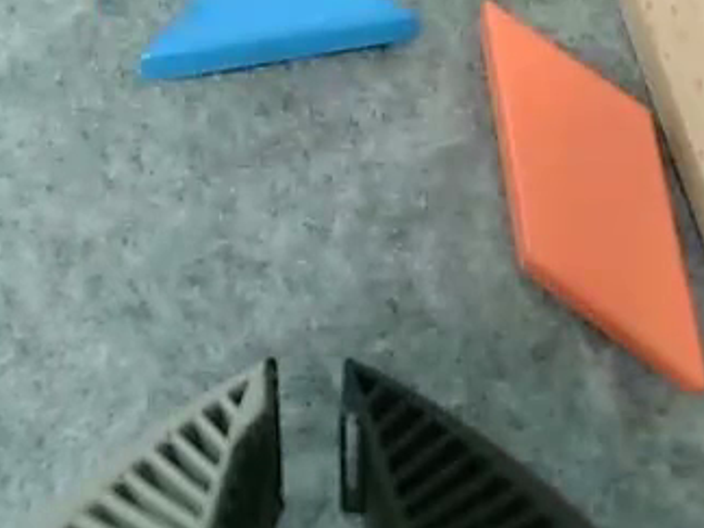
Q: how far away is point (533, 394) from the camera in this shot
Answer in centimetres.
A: Its depth is about 14.9 cm.
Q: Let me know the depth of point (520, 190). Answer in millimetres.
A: Point (520, 190) sits about 149 mm away.
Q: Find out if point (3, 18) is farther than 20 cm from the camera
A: no
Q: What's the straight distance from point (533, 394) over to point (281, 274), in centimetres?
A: It's about 4.3 cm.
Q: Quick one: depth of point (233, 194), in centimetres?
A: Depth: 15.9 cm.
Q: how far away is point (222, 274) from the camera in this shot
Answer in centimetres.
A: It's about 15.5 cm away.
